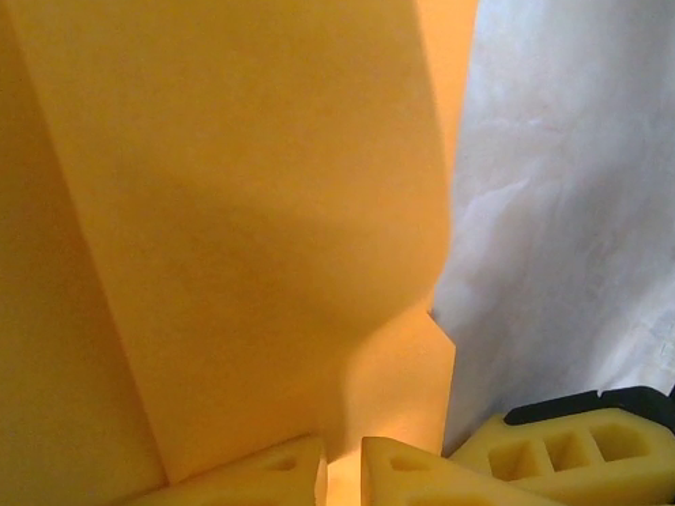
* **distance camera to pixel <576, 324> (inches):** 6
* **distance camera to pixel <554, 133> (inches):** 5
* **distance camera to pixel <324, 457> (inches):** 4
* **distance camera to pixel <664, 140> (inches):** 6
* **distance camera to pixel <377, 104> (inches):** 3
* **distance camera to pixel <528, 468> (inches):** 5
